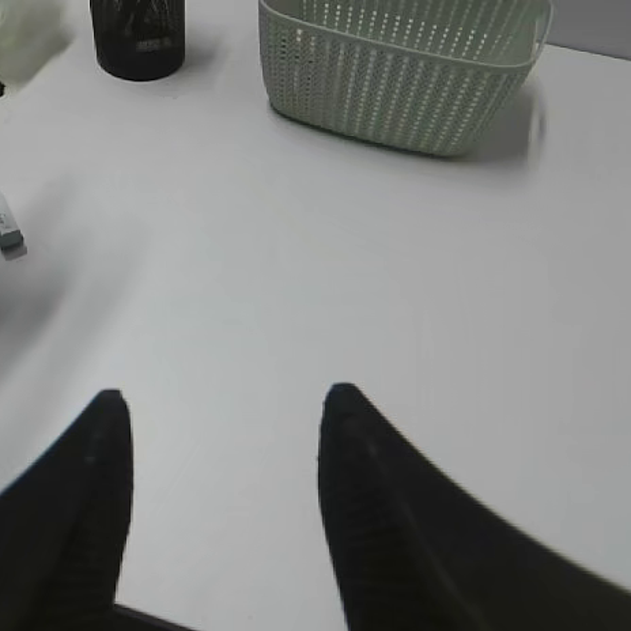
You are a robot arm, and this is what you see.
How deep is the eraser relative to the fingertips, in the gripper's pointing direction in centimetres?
The eraser: 31.2 cm.

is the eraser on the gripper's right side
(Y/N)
N

